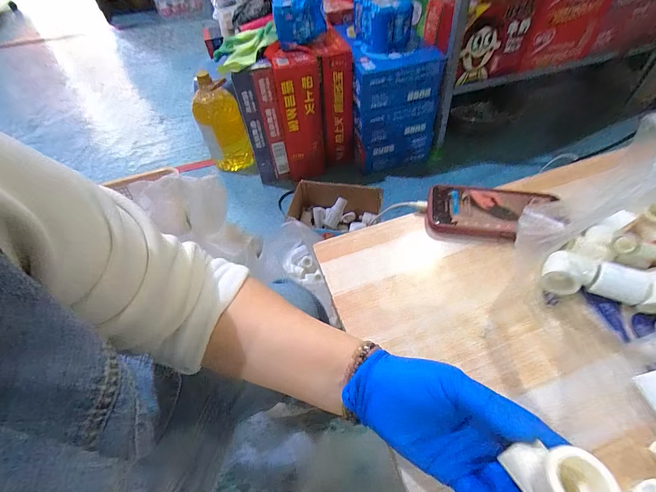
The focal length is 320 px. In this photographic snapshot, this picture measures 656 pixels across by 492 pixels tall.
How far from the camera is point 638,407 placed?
0.274 m

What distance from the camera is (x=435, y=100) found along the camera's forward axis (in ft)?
3.433

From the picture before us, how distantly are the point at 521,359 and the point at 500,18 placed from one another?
0.997 m

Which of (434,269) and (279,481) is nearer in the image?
(434,269)

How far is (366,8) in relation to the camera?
91.6 centimetres

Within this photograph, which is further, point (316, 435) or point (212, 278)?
point (316, 435)

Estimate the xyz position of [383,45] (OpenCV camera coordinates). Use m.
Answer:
(0.173, -0.626, 0.994)

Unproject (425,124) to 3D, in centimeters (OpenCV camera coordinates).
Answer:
(34.4, -42.7, 111.8)

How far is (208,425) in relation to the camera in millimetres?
323

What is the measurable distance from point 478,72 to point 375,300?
0.979 meters

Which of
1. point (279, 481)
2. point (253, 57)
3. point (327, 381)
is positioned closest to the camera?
point (327, 381)

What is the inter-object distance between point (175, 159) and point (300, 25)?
0.870 meters

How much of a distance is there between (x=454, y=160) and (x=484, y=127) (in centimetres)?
15.4

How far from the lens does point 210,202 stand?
904 mm

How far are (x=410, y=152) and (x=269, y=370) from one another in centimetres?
110.3

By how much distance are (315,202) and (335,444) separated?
2.231ft

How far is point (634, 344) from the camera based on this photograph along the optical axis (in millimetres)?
305

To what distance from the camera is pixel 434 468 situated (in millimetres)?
222

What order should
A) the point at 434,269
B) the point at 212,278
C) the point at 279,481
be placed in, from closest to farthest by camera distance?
1. the point at 212,278
2. the point at 434,269
3. the point at 279,481

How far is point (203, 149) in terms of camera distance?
1420 mm

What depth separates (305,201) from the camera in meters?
1.058

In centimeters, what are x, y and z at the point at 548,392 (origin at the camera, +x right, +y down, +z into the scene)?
(20.1, 13.3, 28.9)

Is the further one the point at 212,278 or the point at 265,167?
the point at 265,167
